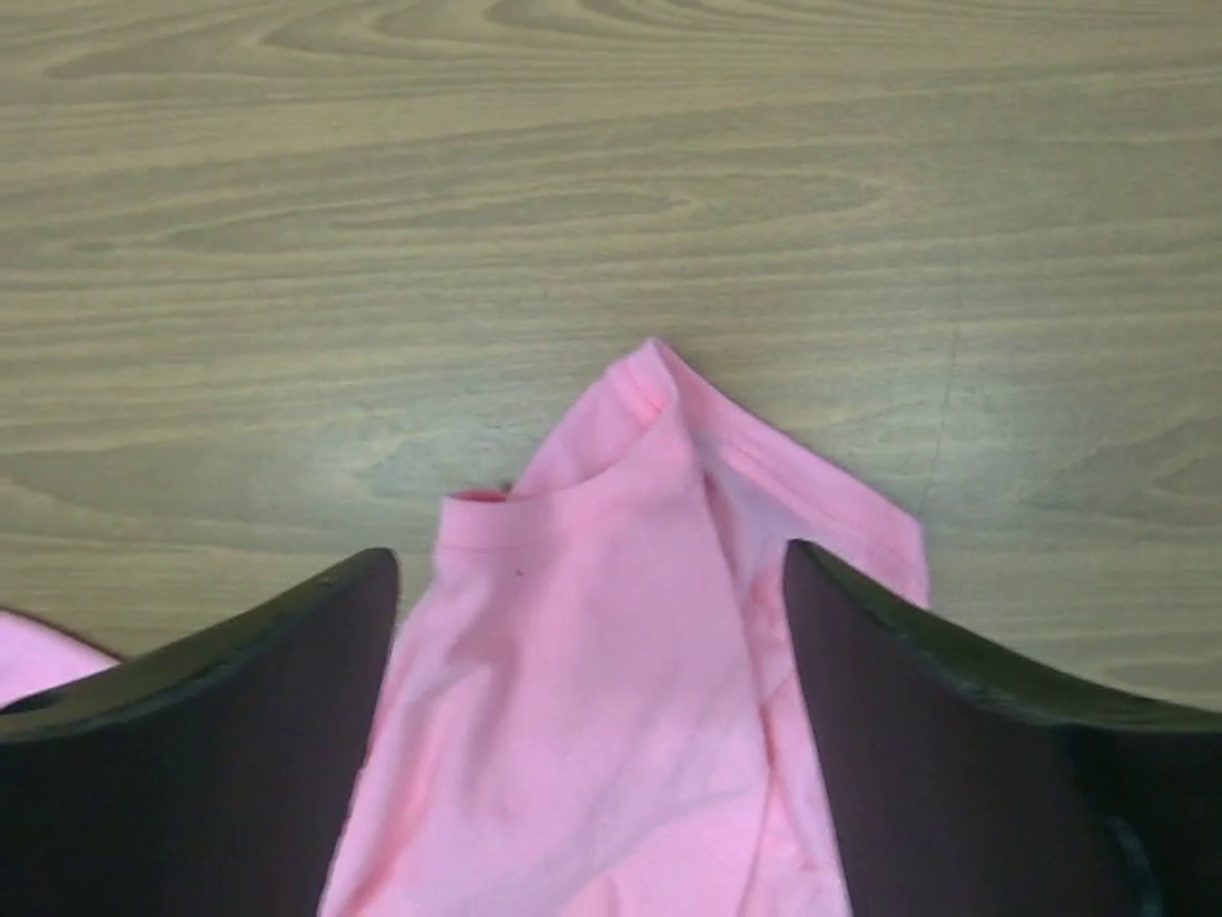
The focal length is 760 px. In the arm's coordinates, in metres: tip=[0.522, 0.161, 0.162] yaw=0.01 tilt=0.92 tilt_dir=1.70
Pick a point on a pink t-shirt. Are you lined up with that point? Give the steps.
Pink t-shirt: pixel (596, 749)
Spot straight below the gripper: (657, 528)
Offset right in the picture ≈ -0.025 m
Offset up in the picture ≈ -0.083 m
Picture right, in the arm's axes = (cos(yaw), sin(yaw)) = (cos(0.01), sin(0.01)) = (1.000, 0.010)
Picture up, in the arm's axes = (-sin(yaw), cos(yaw)) = (-0.010, 1.000)
Move = offset right × picture right + offset up × picture up = -0.025 × (1.000, 0.010) + (-0.083) × (-0.010, 1.000) = (-0.024, -0.083) m
New position = tip + move = (0.522, 0.161) + (-0.024, -0.083) = (0.498, 0.078) m
Length of the move = √((-0.024)² + (-0.083)²) = 0.086 m
Lined up (within 0.02 m)? 0.086 ≥ 0.02, so no
